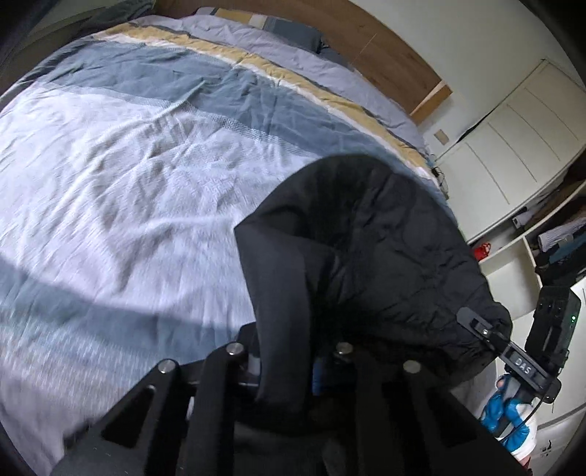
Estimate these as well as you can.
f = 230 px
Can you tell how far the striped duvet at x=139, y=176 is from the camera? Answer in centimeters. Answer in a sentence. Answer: The distance from the camera to the striped duvet at x=139, y=176 is 20.4 cm.
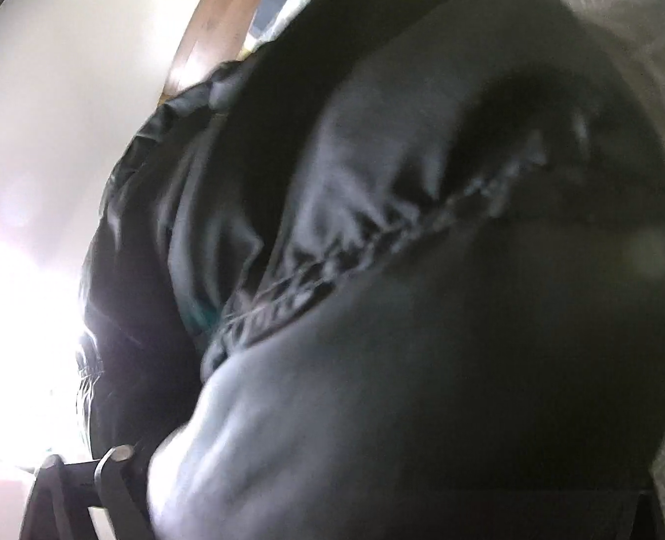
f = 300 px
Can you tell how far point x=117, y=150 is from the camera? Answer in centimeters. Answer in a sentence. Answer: The distance from the camera to point x=117, y=150 is 155.2 cm.
